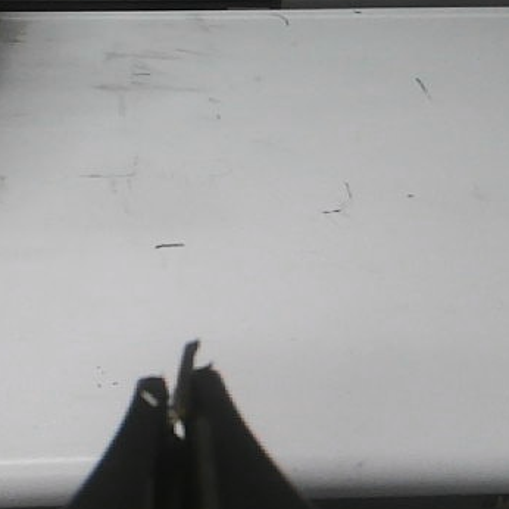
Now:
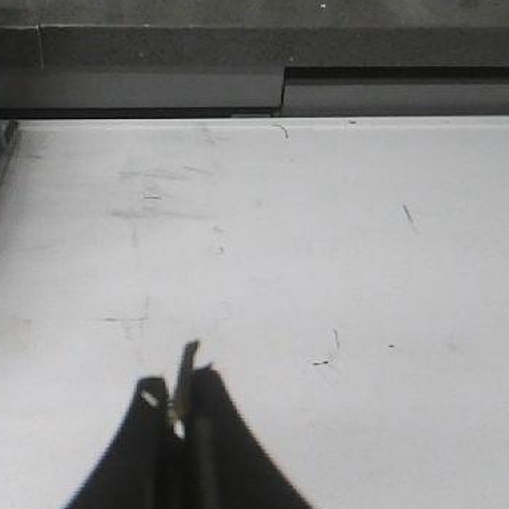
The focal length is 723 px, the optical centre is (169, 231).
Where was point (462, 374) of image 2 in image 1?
[491, 220]
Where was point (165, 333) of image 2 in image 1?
[156, 186]
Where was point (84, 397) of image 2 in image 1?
[63, 243]
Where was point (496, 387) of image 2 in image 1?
out of view
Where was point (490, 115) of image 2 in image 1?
[504, 7]
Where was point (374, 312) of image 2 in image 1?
[388, 168]
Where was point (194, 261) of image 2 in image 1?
[188, 127]
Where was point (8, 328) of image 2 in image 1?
out of view
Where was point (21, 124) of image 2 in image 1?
out of view
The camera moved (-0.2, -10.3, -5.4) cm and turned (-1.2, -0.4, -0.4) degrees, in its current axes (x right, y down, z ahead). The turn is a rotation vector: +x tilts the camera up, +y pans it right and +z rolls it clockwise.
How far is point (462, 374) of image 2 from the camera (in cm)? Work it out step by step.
Same point in image 1: (491, 220)
Lens distortion: small
Corrected for the turn = (491, 220) rotated by (1.2, 0.4, 0.4) degrees = (497, 207)
Shift in y = 207 - 374 = -167 px
Pixels from centre = 207 - 231 = -24 px
Depth = (focal length * move down - pixels from centre * move ahead) / shift = (723 * (-10.3) - (-24) * (-5.4)) / (-167) = (-7446.9 - 129.6) / (-167) = -7576.5 / (-167) = 45.4 cm
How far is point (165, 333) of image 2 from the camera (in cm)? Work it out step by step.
Same point in image 1: (156, 186)
Lens distortion: small
Corrected for the turn = (156, 186) rotated by (1.2, 0.4, 0.4) degrees = (161, 171)
Shift in y = 171 - 333 = -162 px
Pixels from centre = 171 - 231 = -60 px
Depth = (focal length * move down - pixels from centre * move ahead) / shift = (723 * (-10.3) - (-60) * (-5.4)) / (-162) = (-7446.9 - 324) / (-162) = -7770.9 / (-162) = 48.0 cm
